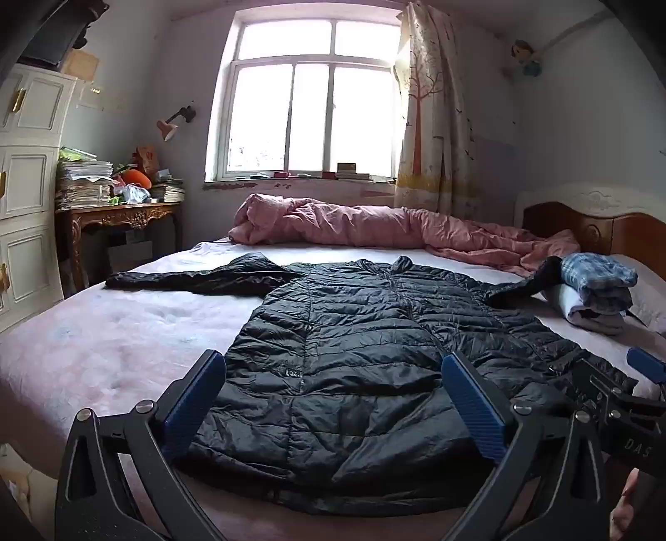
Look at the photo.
(1) Can you tell how far the crumpled pink duvet near <374, 228> is from the camera? Measure in cm. Reply in plain English.
Solution: The distance from the camera to the crumpled pink duvet near <374, 228> is 121.6 centimeters.
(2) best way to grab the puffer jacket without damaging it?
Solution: Pinch a fold of the fabric gently and lift slowly so the thin shell doesn't snag or tear.
(3) Depth estimate for the spot at <167, 232>, please. Measure in cm. Reply in plain English.
Solution: As far as I can tell, the spot at <167, 232> is 143.5 centimeters from the camera.
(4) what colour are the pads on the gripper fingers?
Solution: They're blue.
(5) The long black quilted puffer coat near <353, 346> — depth? Measure in cm. Reply in plain English.
Solution: The long black quilted puffer coat near <353, 346> has a depth from the camera of 30.1 centimeters.
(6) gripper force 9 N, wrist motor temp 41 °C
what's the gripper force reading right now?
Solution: 9 N
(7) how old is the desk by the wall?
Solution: Can't tell its age from a photo.
